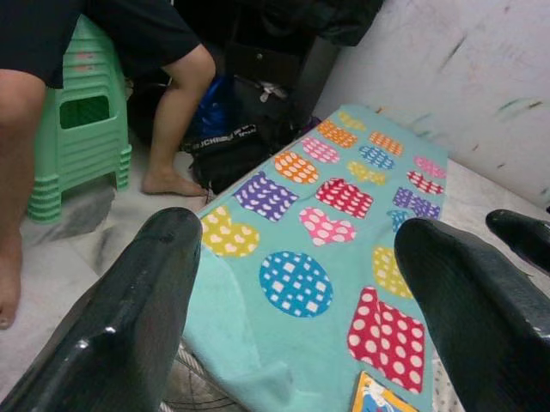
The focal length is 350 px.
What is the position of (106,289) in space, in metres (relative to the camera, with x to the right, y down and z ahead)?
(-0.031, 0.015, 0.062)

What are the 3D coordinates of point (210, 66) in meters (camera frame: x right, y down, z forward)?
(-0.206, -0.414, 1.038)

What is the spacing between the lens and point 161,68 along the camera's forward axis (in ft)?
3.23

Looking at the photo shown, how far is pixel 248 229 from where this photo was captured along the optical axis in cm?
65.0

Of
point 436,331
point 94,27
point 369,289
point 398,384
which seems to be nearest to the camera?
point 436,331

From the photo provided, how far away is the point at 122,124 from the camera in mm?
1047

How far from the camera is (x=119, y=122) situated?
103.1 centimetres

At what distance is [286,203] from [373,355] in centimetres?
34.8

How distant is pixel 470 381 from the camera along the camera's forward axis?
2.77 inches

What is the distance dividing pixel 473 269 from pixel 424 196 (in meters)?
1.06

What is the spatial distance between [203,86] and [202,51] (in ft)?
0.32

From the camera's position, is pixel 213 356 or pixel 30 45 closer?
pixel 213 356

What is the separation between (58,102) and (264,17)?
27.70 inches

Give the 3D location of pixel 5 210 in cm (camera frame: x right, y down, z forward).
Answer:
(-58.7, 1.0, 74.5)

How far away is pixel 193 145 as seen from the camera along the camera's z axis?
4.717 feet

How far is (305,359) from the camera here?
0.49 meters

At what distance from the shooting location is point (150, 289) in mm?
64

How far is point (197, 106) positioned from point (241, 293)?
2.468ft

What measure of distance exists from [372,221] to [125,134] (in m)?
0.78

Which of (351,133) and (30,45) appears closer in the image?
(30,45)

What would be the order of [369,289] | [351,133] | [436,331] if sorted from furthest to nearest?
[351,133], [369,289], [436,331]

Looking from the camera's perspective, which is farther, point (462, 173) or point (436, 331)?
point (462, 173)

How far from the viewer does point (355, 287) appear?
63.1 centimetres
